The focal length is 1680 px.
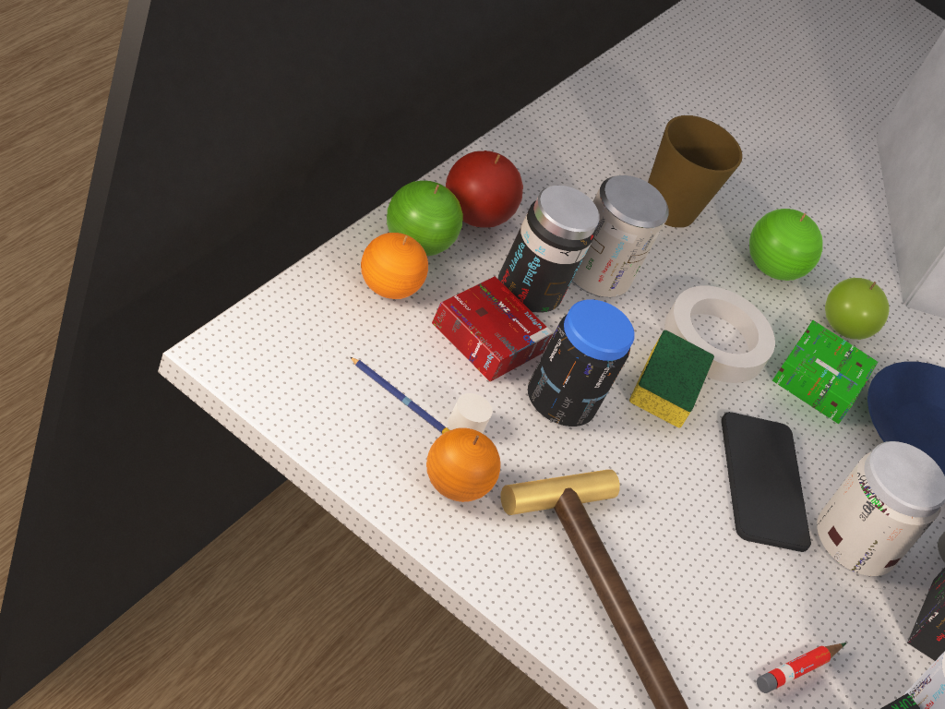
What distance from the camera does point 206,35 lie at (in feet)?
4.54

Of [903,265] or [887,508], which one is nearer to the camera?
[887,508]

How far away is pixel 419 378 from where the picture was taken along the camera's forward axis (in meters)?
1.57

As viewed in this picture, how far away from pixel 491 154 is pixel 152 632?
2.795 feet

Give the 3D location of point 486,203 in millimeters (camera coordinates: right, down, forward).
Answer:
(14, -152, 1694)

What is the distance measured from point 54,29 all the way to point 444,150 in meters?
1.14

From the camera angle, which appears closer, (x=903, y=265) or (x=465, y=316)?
(x=465, y=316)

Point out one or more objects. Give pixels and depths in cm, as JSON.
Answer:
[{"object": "cup", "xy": [687, 177], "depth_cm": 178.5}, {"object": "phone", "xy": [765, 482], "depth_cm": 161.5}]

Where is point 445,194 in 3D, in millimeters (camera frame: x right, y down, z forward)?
(-27, -157, 1655)

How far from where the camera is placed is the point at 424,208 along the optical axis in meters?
1.64

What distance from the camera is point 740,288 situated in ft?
5.95

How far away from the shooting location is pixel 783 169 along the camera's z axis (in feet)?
6.52

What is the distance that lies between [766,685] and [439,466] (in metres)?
0.34

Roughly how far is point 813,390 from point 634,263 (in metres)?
0.22

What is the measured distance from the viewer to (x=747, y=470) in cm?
161.9

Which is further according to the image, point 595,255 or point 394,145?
point 394,145

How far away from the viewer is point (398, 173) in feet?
6.49

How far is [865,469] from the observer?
60.57 inches
